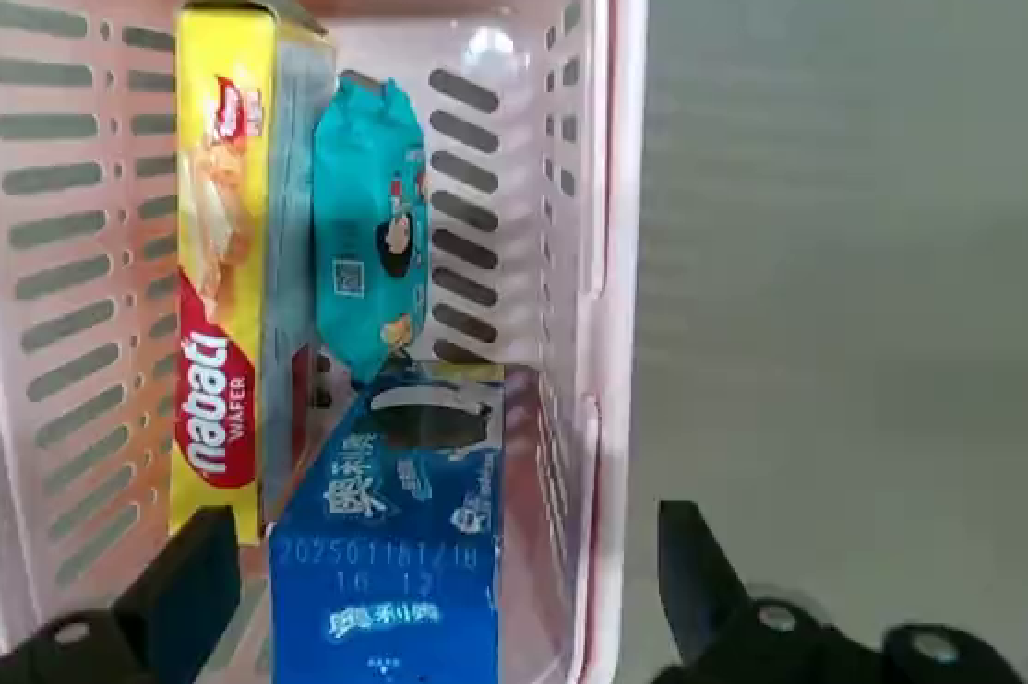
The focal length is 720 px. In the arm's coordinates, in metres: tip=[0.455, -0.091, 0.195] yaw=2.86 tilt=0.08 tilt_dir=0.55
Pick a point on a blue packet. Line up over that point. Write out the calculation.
Blue packet: at (390, 550)
Going straight down, the gripper lands at: (497, 304)
Error right in the picture ≈ -0.018 m
Error up in the picture ≈ -0.021 m
Picture right, in the arm's axes = (cos(yaw), sin(yaw)) = (cos(2.86), sin(2.86)) = (-0.961, 0.278)
Picture up, in the arm's axes = (-sin(yaw), cos(yaw)) = (-0.278, -0.961)
Move = error right × picture right + error up × picture up = -0.018 × (-0.961, 0.278) + (-0.021) × (-0.278, -0.961) = (0.023, 0.015) m
Goal = tip + move = (0.455, -0.091) + (0.023, 0.015) = (0.478, -0.076) m
Distance to move = √(0.023² + 0.015²) = 0.027 m
Lined up before moving (within 0.02 m)? 0.027 ≥ 0.02, so no
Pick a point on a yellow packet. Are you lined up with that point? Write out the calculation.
Yellow packet: at (224, 310)
Going straight down, the gripper lands at: (497, 304)
Error right in the picture ≈ -0.090 m
Error up in the picture ≈ 0.021 m
Picture right, in the arm's axes = (cos(yaw), sin(yaw)) = (cos(2.86), sin(2.86)) = (-0.961, 0.278)
Picture up, in the arm's axes = (-sin(yaw), cos(yaw)) = (-0.278, -0.961)
Move = error right × picture right + error up × picture up = -0.090 × (-0.961, 0.278) + 0.021 × (-0.278, -0.961) = (0.081, -0.045) m
Goal = tip + move = (0.455, -0.091) + (0.081, -0.045) = (0.536, -0.136) m
Distance to move = √(0.081² + (-0.045)²) = 0.093 m
Lined up (within 0.02 m)? 0.093 ≥ 0.02, so no
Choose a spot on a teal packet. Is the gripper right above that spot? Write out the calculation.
Teal packet: at (371, 246)
Going straight down, the gripper lands at: (497, 304)
Error right in the picture ≈ -0.048 m
Error up in the picture ≈ 0.036 m
Picture right, in the arm's axes = (cos(yaw), sin(yaw)) = (cos(2.86), sin(2.86)) = (-0.961, 0.278)
Picture up, in the arm's axes = (-sin(yaw), cos(yaw)) = (-0.278, -0.961)
Move = error right × picture right + error up × picture up = -0.048 × (-0.961, 0.278) + 0.036 × (-0.278, -0.961) = (0.036, -0.048) m
Goal = tip + move = (0.455, -0.091) + (0.036, -0.048) = (0.491, -0.139) m
Distance to move = √(0.036² + (-0.048)²) = 0.060 m
Lined up (within 0.02 m)? 0.060 ≥ 0.02, so no
